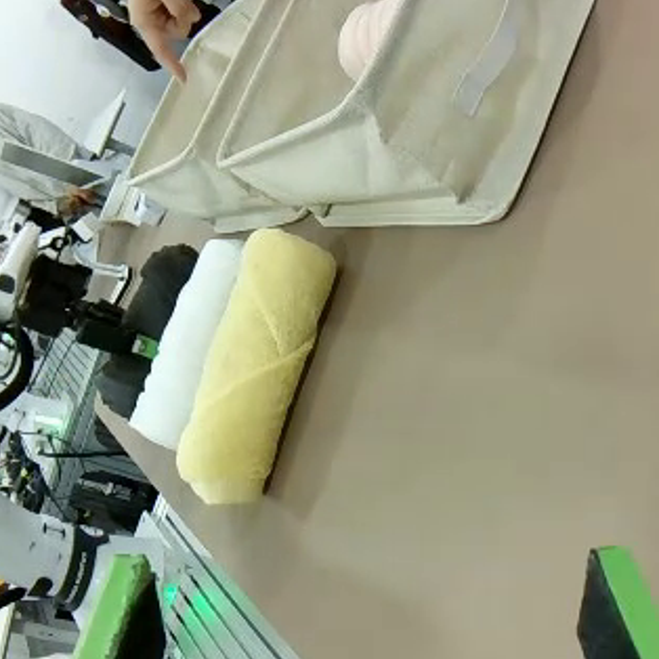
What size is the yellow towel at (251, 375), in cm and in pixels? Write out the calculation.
Physical size ≈ 22.1 cm
Edges: (208, 503), (298, 238)
Apparent size = sqrt((298 - 208)^2 + (503 - 238)^2) = 280 px
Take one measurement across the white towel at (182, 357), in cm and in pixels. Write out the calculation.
Physical size ≈ 20.4 cm
Edges: (152, 439), (227, 239)
Apparent size = sqrt((227 - 152)^2 + (439 - 239)^2) = 214 px
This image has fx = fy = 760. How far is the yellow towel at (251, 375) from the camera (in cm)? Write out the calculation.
Distance from the camera = focal length * physical size / apparent size = 760 * 22.1 / 280 = 60.0 cm
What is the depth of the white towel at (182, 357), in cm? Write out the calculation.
Distance from the camera = focal length * physical size / apparent size = 760 * 20.4 / 214 = 72.4 cm
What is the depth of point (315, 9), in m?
0.653
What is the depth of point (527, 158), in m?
0.464
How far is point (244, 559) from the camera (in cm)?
60.2
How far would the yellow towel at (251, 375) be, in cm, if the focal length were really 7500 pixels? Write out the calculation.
Distance from the camera = focal length * physical size / apparent size = 7500 * 22.1 / 280 = 592.0 cm
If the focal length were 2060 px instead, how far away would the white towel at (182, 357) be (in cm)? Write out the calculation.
Distance from the camera = focal length * physical size / apparent size = 2060 * 20.4 / 214 = 196.4 cm
